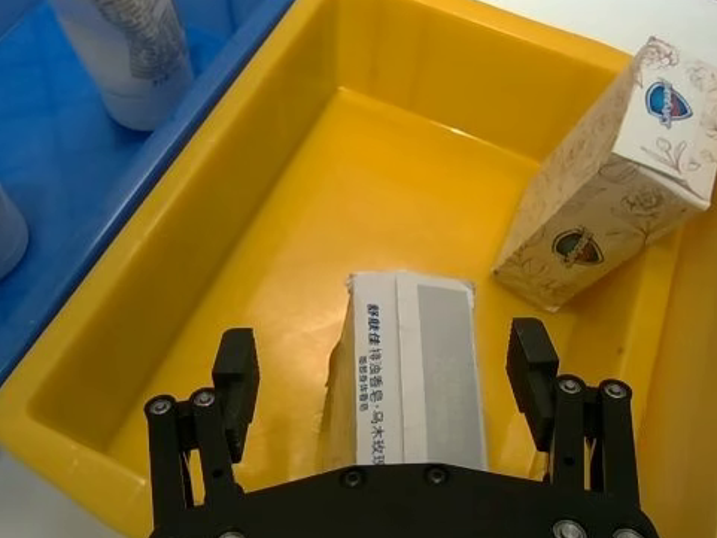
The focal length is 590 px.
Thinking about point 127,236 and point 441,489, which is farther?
point 127,236

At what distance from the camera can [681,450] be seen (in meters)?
0.146

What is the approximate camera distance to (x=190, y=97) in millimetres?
225

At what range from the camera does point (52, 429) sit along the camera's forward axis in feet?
0.550

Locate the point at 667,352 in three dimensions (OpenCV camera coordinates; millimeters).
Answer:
(96, 26, 180)

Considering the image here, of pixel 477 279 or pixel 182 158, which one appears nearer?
pixel 182 158

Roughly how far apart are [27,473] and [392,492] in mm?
180

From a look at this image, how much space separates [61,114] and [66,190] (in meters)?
0.047

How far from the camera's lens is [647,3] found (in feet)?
1.298

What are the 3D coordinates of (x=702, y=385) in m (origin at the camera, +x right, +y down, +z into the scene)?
(0.088, 0.030, 0.148)

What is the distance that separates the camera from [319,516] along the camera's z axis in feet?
0.354

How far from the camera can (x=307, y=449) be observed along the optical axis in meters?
0.229

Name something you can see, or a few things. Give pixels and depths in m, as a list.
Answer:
- yellow tray (179,315): 0.237 m

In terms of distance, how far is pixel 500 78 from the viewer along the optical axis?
26.8cm

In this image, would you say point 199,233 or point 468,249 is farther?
point 468,249

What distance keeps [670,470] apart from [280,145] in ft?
0.663

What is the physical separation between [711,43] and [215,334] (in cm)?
36.4

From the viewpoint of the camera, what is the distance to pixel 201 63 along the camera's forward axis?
0.998 feet
